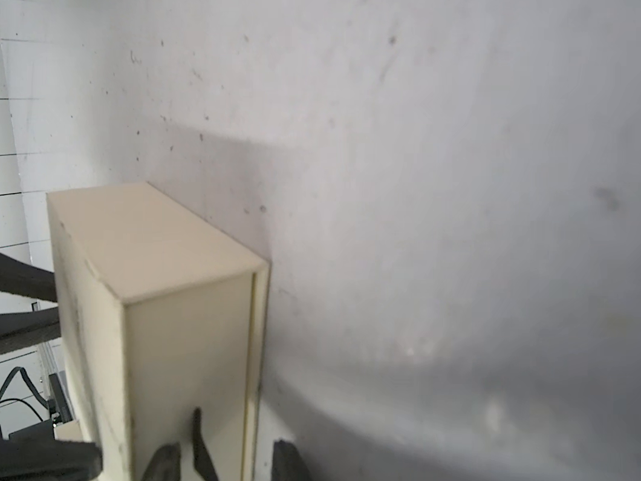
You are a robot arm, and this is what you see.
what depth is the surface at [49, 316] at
14.9 cm or so.
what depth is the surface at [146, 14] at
12.0 cm or so.
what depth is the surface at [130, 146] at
14.8 cm or so.
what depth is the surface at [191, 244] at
9.7 cm or so.
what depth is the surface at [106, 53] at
15.5 cm or so.
